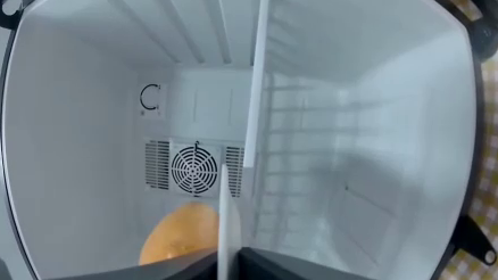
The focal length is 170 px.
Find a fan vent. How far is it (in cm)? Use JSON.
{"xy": [193, 164], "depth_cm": 28.5}
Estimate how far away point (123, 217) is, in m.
0.284
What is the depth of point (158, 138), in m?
0.285
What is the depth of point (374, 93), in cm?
19.0
